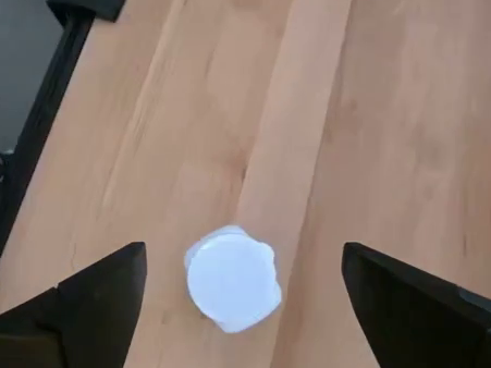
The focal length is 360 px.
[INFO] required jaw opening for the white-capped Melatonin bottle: 41 mm
